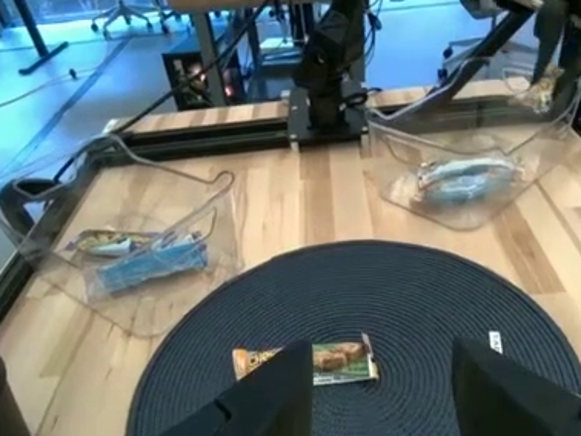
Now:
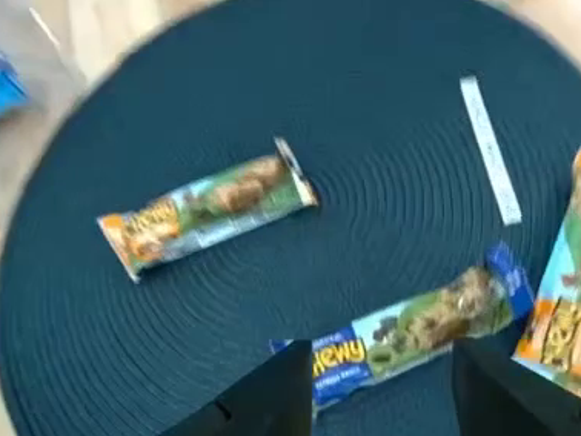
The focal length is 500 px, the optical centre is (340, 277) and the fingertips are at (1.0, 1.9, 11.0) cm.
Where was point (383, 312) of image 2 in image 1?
out of view
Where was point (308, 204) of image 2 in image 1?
[372, 378]
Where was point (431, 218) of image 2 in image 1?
[452, 409]
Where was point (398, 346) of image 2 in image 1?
out of view
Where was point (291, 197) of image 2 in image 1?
[363, 370]
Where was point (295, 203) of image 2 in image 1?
[364, 375]
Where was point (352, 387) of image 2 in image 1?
out of view
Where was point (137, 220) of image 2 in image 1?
[259, 357]
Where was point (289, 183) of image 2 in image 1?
[364, 361]
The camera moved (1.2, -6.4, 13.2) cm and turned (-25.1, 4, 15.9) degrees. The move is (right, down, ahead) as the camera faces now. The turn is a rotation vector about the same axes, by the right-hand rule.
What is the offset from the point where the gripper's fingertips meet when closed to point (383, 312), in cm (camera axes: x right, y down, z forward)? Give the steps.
In image 1: out of view, so can't triangulate
Depth ≈ 24.4 cm
Right of the camera = (x - centre x) * depth / focal length = (383 - 340) * 24.4 / 500 = 2.1 cm
Down from the camera = (y - centre y) * depth / focal length = (312 - 277) * 24.4 / 500 = 1.7 cm
From the fingertips = (right, down, depth) - fingertips = (2.1, 1.7, 24.4) - (1.0, 1.9, 11.0) = (1.1, -0.2, 13.4) cm
Between the fingers? no
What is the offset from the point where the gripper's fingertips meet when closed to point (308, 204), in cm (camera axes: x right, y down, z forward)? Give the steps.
In image 1: (372, 378)
Lens distortion: small
Corrected for the turn = (372, 378) rotated by (25.1, -4, -15.9) degrees = (333, 150)
Shift in y = 150 - 204 = -54 px
Pixels from centre = 150 - 277 = -127 px
Depth = (focal length * move down - pixels from centre * move ahead) / shift = (500 * (-6.4) - (-127) * 13.2) / (-54) = (-3200 - (-1676.4)) / (-54) = -1523.6 / (-54) = 28.2 cm
Right of the camera = (x - centre x) * depth / focal length = (308 - 340) * 28.2 / 500 = -1.8 cm
Down from the camera = (y - centre y) * depth / focal length = (204 - 277) * 28.2 / 500 = -4.1 cm
From the fingertips = (right, down, depth) - fingertips = (-1.8, -4.1, 28.2) - (1.0, 1.9, 11.0) = (-2.8, -6.0, 17.2) cm
Between the fingers? no
